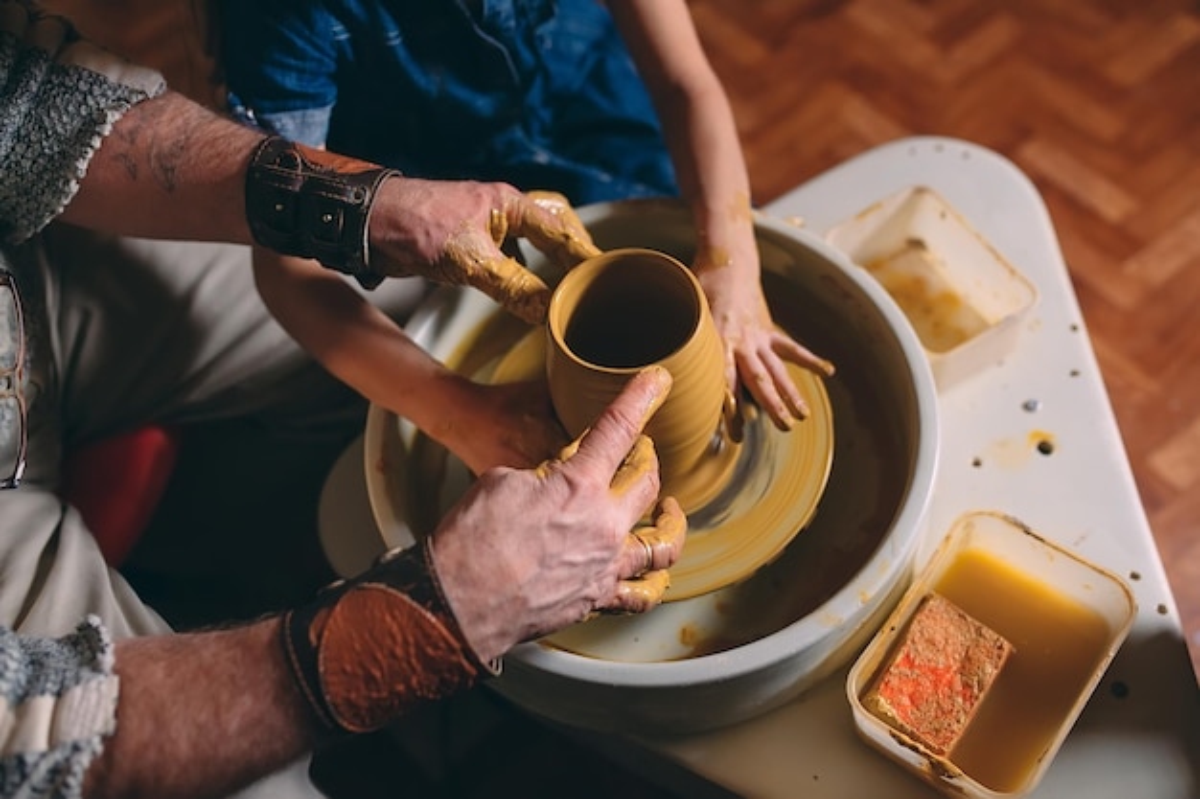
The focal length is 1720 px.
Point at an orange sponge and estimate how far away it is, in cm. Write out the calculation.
Location: (938, 675)
Edges: (905, 732), (970, 616)
Size in pixels = √((970 − 905)² + (732 − 616)²) = 133 px
True size ≈ 9.2 cm
Depth = focal length × true size / size in pixels = 1720 × 9.2 / 133 = 119.0 cm
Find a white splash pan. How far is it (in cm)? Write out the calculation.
Location: (784, 593)
Edges: (583, 725), (882, 294)
Size in pixels = √((882 − 583)² + (725 − 294)²) = 525 px
True size ≈ 37.2 cm
Depth = focal length × true size / size in pixels = 1720 × 37.2 / 525 = 121.9 cm
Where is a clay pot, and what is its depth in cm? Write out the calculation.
Location: (633, 340)
Edges: (587, 261), (717, 491)
Size in pixels = √((717 − 587)² + (491 − 261)²) = 264 px
True size ≈ 17.6 cm
Depth = focal length × true size / size in pixels = 1720 × 17.6 / 264 = 114.7 cm
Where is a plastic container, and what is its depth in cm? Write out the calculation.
Location: (940, 280)
Edges: (873, 205), (1007, 353)
Size in pixels = √((1007 − 873)² + (353 − 205)²) = 200 px
True size ≈ 16.4 cm
Depth = focal length × true size / size in pixels = 1720 × 16.4 / 200 = 141.0 cm
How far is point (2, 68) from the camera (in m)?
1.20
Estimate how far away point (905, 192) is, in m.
1.41
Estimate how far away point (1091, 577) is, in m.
1.21
